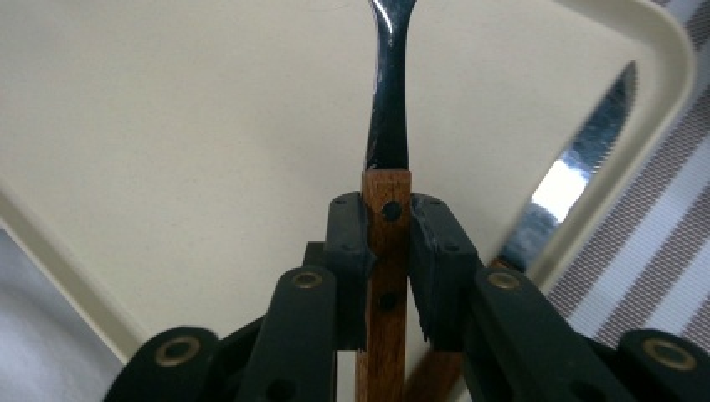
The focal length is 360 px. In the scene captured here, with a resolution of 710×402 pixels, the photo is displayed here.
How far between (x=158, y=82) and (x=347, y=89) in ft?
0.362

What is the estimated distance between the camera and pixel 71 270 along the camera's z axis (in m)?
0.189

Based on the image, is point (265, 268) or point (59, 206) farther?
point (59, 206)

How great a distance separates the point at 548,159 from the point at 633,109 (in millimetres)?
41

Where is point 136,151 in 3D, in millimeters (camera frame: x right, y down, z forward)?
(-120, -28, 199)

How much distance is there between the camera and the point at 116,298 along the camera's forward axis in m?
0.184

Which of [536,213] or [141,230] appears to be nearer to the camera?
[536,213]

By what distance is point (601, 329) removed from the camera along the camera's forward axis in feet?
0.478

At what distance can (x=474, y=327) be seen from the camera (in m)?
0.069

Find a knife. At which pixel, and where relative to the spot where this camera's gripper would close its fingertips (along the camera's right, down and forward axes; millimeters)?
[571,178], offset (83, -18, 41)

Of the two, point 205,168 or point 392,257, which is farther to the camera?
point 205,168

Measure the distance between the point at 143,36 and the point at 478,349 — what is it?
243mm

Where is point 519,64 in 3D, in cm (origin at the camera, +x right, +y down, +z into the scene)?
(7.9, -6.5, 17.1)

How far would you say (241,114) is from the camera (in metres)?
0.192

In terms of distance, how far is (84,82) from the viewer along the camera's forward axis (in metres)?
0.214

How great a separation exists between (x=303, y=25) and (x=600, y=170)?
0.160 m

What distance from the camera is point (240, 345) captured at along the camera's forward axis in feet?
0.205

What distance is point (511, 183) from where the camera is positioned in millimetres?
161
